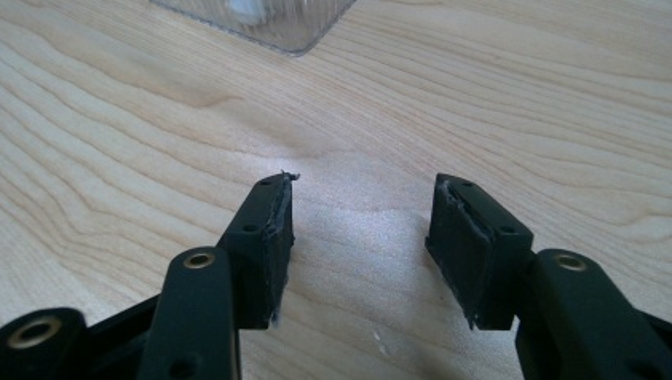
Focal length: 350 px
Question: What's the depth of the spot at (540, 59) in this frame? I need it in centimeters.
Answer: Around 14.5 cm.

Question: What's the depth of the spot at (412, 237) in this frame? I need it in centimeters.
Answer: Around 11.0 cm.

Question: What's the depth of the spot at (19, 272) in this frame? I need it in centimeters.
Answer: Around 11.1 cm.

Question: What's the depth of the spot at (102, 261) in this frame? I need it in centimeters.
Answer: Around 11.1 cm.

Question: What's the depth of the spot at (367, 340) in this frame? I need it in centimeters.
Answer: Around 9.7 cm.

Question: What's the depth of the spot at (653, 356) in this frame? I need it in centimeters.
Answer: Around 4.8 cm.

